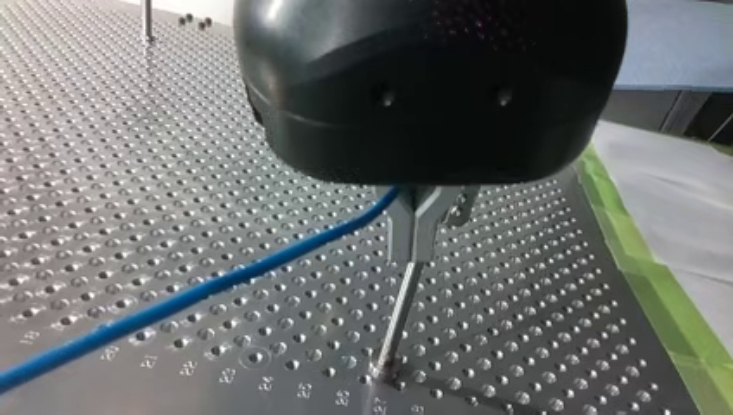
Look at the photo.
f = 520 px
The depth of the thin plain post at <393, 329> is 27.3 cm.
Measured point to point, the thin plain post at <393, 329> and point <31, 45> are 56.4 cm apart.
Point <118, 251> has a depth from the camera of 33.2 cm.
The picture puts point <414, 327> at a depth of 33.2 cm.
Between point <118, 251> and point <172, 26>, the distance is 53.6 cm.
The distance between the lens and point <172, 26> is 75.7 cm.
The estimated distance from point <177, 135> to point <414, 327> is 29.1 cm.
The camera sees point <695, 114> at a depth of 126.5 cm.
